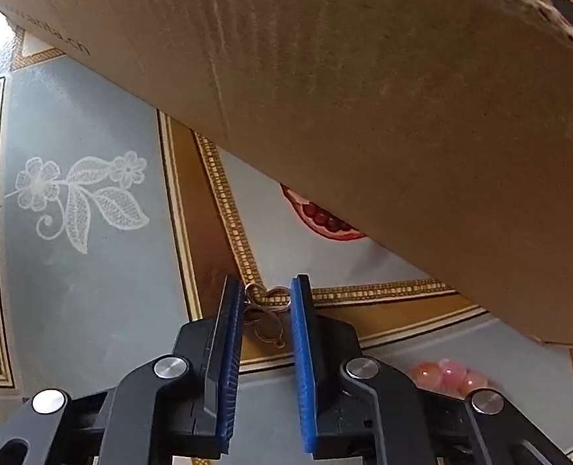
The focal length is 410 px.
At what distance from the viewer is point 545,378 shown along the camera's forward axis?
0.14m

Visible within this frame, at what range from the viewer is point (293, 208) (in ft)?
0.50

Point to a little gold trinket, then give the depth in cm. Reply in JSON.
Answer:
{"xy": [263, 326], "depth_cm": 14.3}

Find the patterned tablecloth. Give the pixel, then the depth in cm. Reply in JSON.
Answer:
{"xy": [104, 268], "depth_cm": 14.5}

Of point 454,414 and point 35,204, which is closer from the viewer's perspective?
point 454,414

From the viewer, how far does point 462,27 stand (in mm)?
42

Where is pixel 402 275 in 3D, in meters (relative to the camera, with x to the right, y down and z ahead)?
(0.043, 0.016, 0.146)

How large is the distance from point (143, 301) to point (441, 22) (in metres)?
0.13

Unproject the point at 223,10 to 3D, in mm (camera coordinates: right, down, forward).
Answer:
(-11, -40, 65)

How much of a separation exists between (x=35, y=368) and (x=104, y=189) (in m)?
0.08

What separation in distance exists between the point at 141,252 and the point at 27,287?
0.177ft

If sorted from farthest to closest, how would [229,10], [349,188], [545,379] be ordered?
[545,379] > [349,188] > [229,10]

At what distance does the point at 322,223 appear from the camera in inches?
5.90

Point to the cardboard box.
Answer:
[327,104]

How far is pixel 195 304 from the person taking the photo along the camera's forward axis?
0.473 ft

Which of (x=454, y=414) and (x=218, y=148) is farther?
(x=218, y=148)

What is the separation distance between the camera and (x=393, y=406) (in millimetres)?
68

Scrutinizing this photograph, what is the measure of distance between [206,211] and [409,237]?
0.07 metres

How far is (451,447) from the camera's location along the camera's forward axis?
0.06 metres

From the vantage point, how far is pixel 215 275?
147mm
